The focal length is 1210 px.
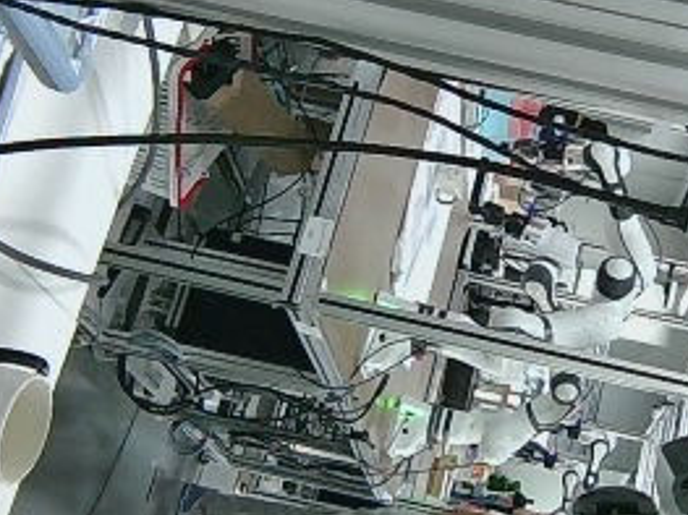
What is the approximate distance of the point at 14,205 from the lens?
3.445 feet

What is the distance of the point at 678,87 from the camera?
0.484 m

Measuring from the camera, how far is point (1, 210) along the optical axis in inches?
40.51

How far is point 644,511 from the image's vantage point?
225mm

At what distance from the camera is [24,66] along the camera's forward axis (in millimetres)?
970

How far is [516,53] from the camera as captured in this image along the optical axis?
1.629 feet

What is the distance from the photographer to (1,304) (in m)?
1.076

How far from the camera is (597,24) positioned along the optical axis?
1.604ft

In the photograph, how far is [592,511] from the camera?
22.3cm

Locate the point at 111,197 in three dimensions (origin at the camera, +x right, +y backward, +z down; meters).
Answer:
(-0.228, -1.254, -0.059)
